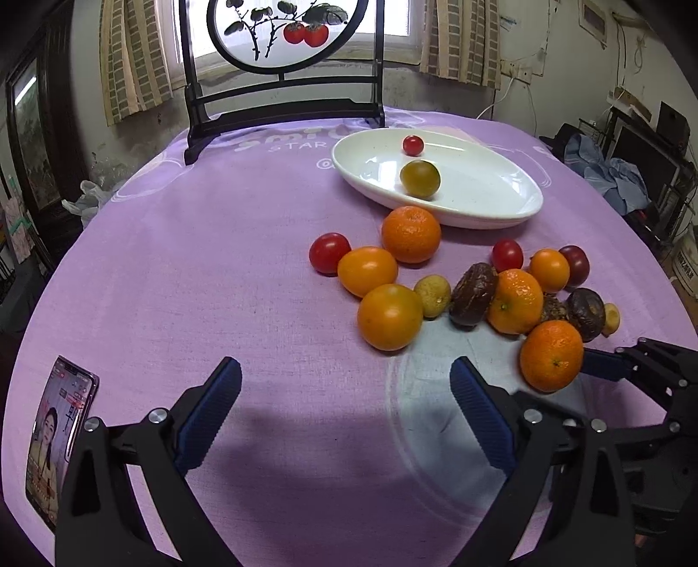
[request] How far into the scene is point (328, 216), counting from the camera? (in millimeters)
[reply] 245 mm
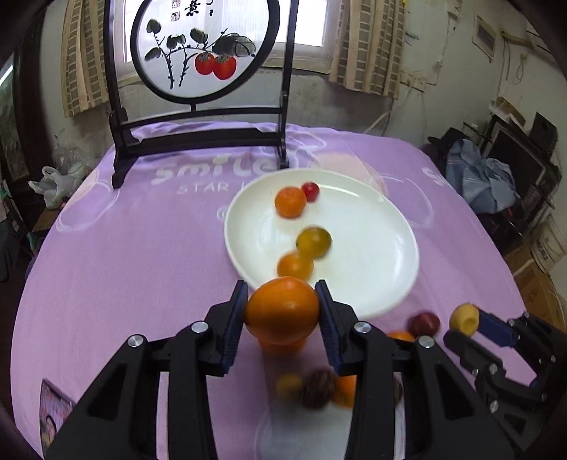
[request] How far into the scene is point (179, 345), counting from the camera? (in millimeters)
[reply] 66 mm
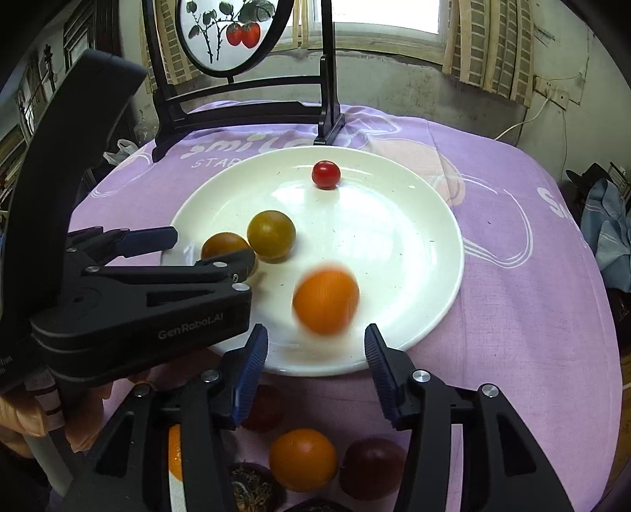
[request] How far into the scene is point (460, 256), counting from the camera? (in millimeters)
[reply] 160 mm
